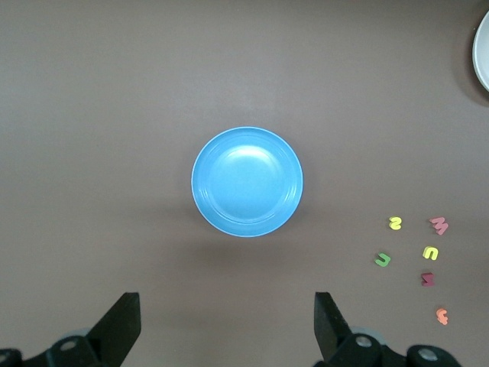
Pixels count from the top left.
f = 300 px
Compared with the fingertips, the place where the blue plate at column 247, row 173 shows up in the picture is higher.
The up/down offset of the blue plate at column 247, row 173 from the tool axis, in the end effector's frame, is 0.053 m up.
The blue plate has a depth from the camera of 0.541 m.
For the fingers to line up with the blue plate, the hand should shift 0.010 m to the right.
